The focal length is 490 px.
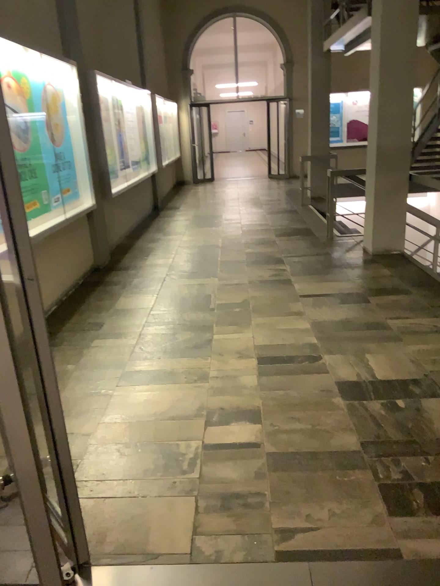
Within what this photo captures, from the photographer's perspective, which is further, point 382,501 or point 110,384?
point 110,384

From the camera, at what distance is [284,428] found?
249cm

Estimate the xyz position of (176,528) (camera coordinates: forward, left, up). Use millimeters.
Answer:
(1882, 165, -938)

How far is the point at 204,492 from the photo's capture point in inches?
81.7

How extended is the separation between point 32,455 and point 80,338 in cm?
239

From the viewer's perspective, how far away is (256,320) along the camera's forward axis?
390 centimetres

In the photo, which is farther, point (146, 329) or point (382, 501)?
point (146, 329)

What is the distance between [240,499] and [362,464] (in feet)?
1.90

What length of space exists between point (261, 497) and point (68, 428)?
1.15 m

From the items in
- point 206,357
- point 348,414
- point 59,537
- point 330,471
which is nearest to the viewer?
point 59,537

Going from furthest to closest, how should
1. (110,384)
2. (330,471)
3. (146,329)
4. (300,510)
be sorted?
1. (146,329)
2. (110,384)
3. (330,471)
4. (300,510)

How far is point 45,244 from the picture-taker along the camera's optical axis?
4266 millimetres

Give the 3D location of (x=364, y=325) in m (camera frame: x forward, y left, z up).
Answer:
(3.70, -1.10, -0.29)

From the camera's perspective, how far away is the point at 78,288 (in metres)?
4.97

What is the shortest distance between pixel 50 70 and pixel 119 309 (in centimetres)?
223

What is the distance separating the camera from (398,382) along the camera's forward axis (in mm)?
2869

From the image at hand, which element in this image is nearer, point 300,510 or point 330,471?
point 300,510

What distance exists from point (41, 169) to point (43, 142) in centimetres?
24

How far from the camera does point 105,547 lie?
5.95 ft

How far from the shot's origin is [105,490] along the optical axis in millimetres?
2115

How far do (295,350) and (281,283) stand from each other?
1.45 m

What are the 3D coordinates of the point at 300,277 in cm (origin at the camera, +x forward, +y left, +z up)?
(488, -81, 10)

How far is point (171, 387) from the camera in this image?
297 cm
